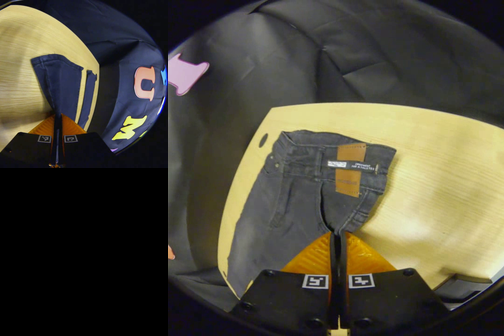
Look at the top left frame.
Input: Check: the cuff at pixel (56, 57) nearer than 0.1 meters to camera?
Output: no
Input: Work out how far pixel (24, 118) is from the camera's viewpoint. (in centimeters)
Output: Its depth is about 7.9 centimeters.
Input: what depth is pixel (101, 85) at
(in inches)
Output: Looks like 27.1 inches.
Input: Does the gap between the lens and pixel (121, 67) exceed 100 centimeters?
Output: no
